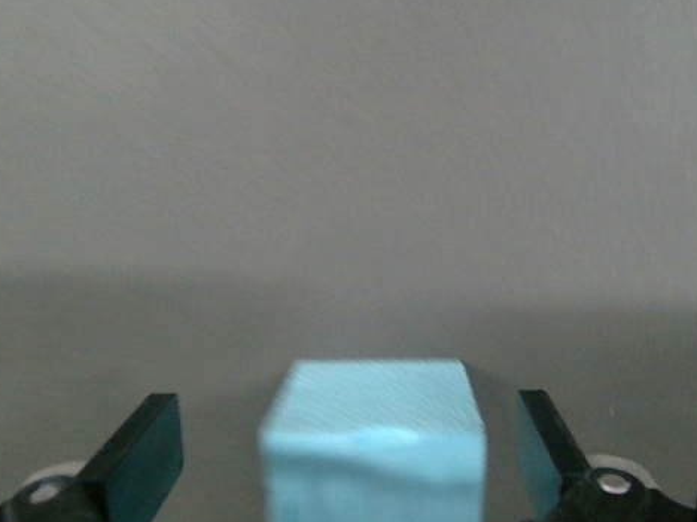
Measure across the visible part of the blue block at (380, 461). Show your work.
Actual size ≈ 5.8 cm
Opposite edges: (262, 461), (486, 461)
Size in the image = 486 - 262 = 224 px
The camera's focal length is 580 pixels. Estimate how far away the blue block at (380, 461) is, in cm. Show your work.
Distance from the camera = focal length × actual size / size in the image = 580 × 5.8 / 224 = 15.0 cm
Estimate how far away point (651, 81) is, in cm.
18.3
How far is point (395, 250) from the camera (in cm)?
19.0
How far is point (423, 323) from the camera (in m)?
0.191
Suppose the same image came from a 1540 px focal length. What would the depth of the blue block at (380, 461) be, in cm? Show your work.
Distance from the camera = focal length × actual size / size in the image = 1540 × 5.8 / 224 = 39.9 cm
